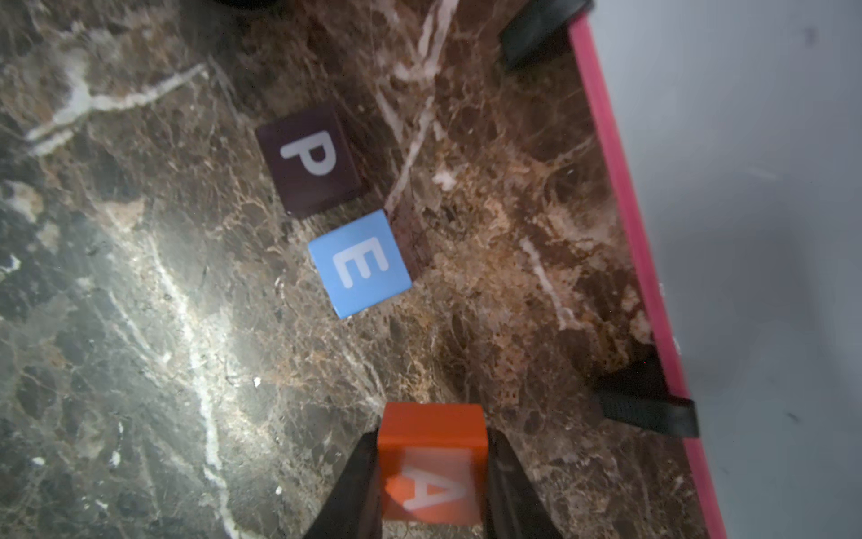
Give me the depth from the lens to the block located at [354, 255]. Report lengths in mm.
Approximately 112 mm.
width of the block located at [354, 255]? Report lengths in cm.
3.0 cm or so.
